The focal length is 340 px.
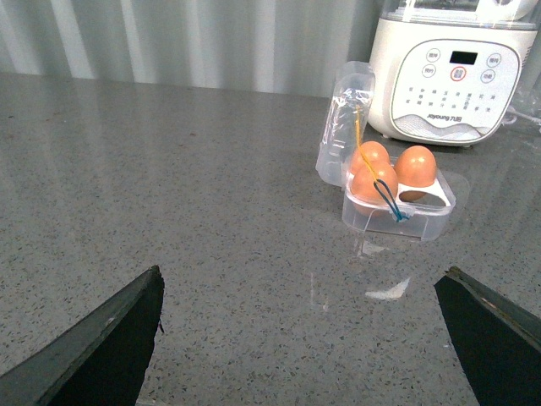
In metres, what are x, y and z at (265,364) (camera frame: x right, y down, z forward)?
(-0.003, 0.095, 0.204)

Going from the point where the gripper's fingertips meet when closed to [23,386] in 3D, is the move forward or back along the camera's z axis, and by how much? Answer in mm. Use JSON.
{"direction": "back", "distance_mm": 44}

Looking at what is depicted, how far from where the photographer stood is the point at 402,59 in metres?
0.444

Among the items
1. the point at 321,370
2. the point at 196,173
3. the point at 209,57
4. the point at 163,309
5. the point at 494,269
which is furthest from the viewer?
the point at 209,57

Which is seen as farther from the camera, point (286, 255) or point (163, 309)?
point (286, 255)

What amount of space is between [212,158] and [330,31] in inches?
16.82

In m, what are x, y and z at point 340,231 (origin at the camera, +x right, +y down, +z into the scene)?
(0.067, 0.022, 0.321)

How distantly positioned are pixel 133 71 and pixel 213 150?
0.444 m

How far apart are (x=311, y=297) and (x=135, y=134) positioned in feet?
1.286

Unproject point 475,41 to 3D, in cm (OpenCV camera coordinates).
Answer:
(25.5, -20.7, 41.5)

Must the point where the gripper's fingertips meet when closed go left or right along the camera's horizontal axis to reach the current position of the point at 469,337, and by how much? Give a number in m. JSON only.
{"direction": "right", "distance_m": 0.043}

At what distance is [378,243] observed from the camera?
30.9 centimetres

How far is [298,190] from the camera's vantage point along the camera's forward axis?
15.07 inches

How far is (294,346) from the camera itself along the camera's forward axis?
0.708 ft

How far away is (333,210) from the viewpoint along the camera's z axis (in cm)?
35.3

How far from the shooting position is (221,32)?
2.318 ft

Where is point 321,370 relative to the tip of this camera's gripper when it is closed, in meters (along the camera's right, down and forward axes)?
(0.022, 0.076, 0.101)

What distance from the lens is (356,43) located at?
68.9 cm

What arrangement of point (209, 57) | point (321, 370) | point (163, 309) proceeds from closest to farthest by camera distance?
point (321, 370)
point (163, 309)
point (209, 57)

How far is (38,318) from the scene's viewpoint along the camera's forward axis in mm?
224

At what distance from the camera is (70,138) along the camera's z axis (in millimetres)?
484

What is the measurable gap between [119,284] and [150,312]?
185mm

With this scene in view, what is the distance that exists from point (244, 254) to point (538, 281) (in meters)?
0.245

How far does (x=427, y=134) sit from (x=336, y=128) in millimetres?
262

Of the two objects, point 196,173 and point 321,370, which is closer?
point 321,370

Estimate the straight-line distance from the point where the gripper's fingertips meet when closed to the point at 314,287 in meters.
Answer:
0.164

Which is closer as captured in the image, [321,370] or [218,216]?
[321,370]
